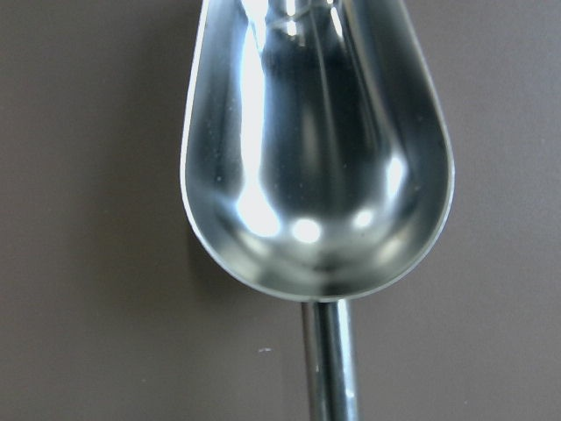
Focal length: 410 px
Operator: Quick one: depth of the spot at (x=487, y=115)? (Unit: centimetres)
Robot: Roughly 18.4 cm
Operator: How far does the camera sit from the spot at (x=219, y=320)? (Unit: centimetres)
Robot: Roughly 18.9 cm
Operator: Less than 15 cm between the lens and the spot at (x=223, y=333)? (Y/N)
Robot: N
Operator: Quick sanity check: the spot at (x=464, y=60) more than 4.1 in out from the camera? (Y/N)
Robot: Y
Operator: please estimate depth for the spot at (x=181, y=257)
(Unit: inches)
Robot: Roughly 7.4 in
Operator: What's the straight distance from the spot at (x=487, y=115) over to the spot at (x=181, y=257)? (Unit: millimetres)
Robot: Roughly 155 mm
